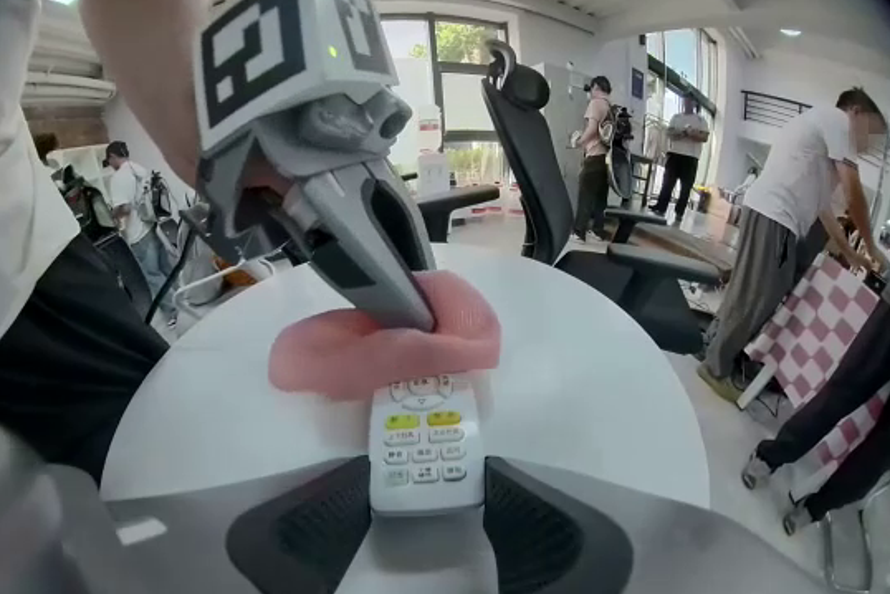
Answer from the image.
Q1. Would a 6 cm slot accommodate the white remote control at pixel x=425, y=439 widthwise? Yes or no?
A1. Yes

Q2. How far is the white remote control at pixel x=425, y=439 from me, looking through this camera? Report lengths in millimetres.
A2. It's roughly 100 mm from the lens.

